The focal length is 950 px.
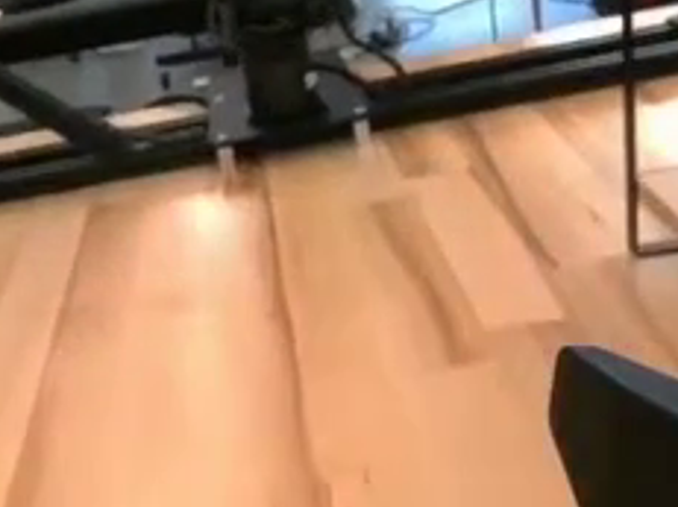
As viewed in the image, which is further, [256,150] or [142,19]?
[142,19]

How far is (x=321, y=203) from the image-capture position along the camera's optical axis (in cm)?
65.7

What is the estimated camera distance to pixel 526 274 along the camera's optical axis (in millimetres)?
537

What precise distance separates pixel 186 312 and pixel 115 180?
0.807 feet

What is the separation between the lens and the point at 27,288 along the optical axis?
60.0cm

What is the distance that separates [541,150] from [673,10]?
0.306m

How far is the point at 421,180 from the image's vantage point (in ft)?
2.194

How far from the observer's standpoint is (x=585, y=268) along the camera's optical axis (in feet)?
1.756

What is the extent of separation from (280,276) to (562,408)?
18.09 inches

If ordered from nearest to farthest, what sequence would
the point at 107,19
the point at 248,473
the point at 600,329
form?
1. the point at 248,473
2. the point at 600,329
3. the point at 107,19

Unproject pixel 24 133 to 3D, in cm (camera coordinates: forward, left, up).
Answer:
(85.4, 29.4, 11.2)

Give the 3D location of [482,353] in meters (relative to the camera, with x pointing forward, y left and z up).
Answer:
(0.476, -0.065, -0.047)

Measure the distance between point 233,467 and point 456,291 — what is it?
17.1 cm

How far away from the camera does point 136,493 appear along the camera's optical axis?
1.335 ft

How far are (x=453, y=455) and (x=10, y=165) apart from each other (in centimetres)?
51.2

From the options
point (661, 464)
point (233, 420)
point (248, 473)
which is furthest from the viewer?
point (233, 420)

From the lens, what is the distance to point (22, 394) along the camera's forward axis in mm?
489

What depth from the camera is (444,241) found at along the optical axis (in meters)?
0.584

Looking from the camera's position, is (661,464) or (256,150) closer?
(661,464)

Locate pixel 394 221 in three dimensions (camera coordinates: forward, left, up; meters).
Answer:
(0.618, -0.032, 0.021)

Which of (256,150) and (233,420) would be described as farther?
(256,150)

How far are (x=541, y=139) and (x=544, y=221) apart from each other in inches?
5.12

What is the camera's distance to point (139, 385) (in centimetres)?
48.2
